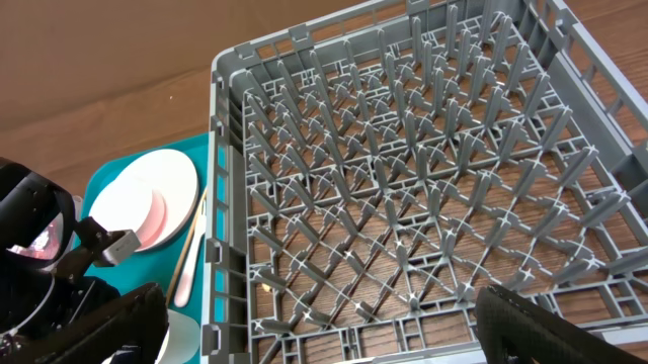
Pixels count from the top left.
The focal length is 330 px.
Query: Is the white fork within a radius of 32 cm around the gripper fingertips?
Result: No
